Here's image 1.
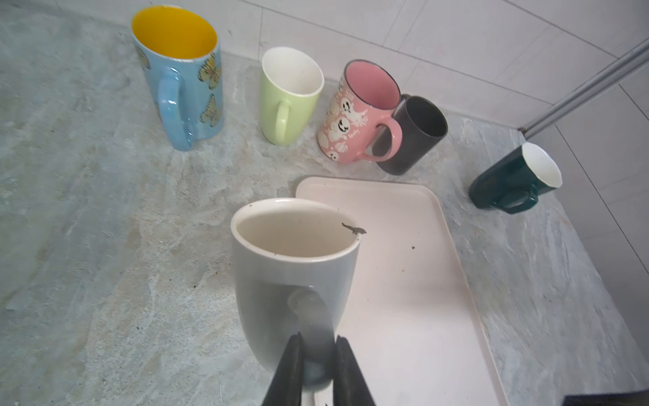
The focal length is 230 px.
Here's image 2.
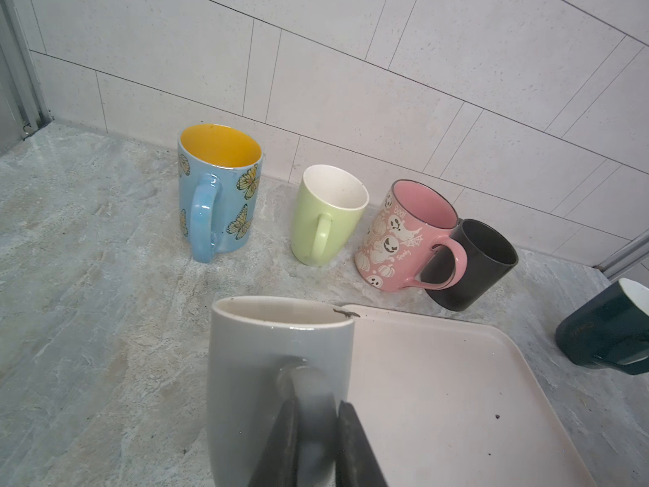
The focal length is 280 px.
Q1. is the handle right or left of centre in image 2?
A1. left

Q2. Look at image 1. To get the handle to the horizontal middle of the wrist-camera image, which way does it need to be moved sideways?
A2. right

